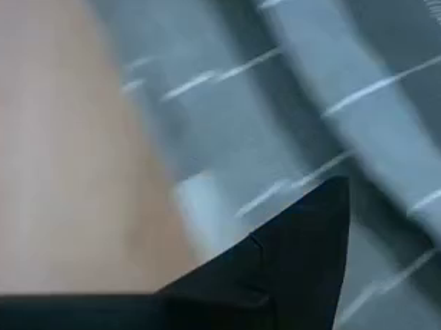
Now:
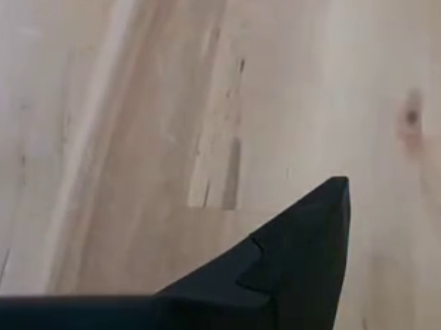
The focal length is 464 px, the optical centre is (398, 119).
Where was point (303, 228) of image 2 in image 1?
on the gripper
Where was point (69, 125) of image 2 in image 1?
out of view
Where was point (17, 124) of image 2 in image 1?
out of view
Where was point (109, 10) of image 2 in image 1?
out of view
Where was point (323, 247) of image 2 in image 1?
on the gripper
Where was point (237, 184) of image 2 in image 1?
out of view
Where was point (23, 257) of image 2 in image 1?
out of view
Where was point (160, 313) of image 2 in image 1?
on the gripper
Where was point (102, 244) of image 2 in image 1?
out of view
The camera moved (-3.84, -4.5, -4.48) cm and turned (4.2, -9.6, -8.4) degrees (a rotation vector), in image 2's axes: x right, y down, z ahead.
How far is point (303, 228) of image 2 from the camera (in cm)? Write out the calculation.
Match in image 1: it moves with the camera, so can't triangulate
Depth by eye ≈ 7.6 cm
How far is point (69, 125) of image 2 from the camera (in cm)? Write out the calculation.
Match in image 1: out of view, so can't triangulate
Depth by eye ≈ 16.6 cm
